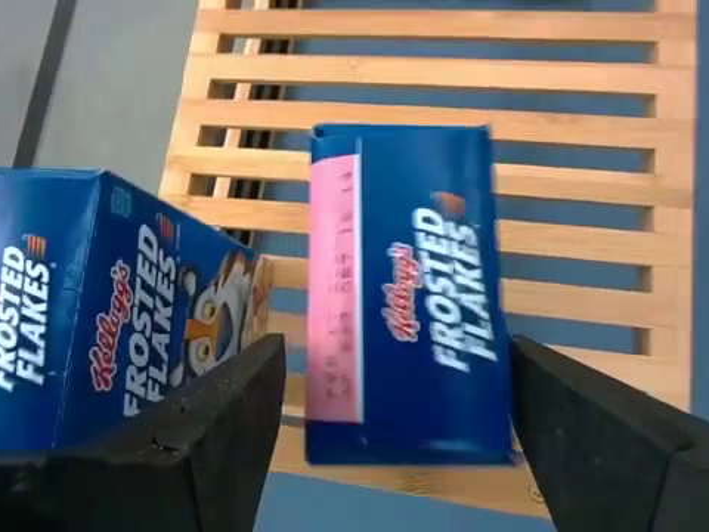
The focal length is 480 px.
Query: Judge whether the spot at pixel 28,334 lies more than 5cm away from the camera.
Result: yes
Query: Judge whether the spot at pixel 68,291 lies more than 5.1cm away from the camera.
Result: yes
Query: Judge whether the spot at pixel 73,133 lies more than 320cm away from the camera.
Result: no
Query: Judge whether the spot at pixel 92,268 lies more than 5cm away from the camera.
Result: yes
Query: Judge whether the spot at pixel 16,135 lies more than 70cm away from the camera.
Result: yes
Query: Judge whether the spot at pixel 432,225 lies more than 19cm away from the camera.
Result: no
